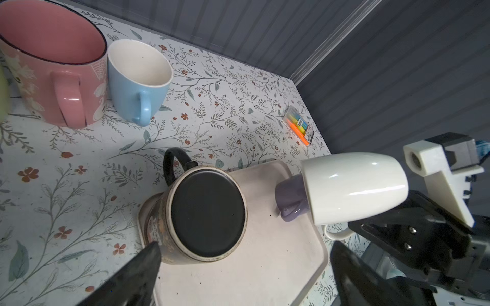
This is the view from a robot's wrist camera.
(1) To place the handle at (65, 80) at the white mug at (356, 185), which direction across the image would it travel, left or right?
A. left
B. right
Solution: B.
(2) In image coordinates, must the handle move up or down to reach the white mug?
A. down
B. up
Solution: A.
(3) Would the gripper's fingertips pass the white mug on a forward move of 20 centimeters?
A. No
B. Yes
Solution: B.
